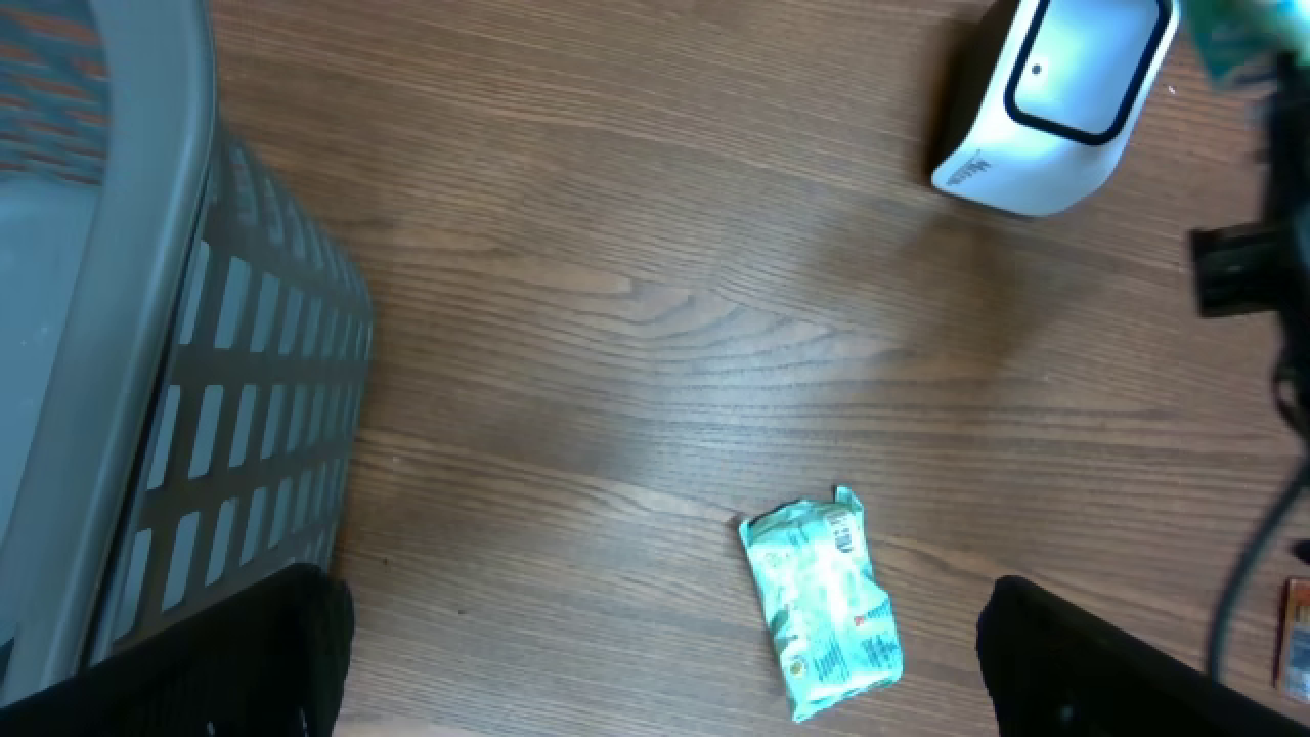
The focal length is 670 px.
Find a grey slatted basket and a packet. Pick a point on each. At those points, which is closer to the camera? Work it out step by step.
Grey slatted basket: pixel (119, 285), depth ≈ 13.3 cm
Packet: pixel (825, 602), depth ≈ 38.5 cm
Depths: 13.3 < 38.5
Closer to the camera: grey slatted basket
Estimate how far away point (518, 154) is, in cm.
40.5
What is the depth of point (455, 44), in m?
0.404
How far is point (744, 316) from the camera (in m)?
0.415
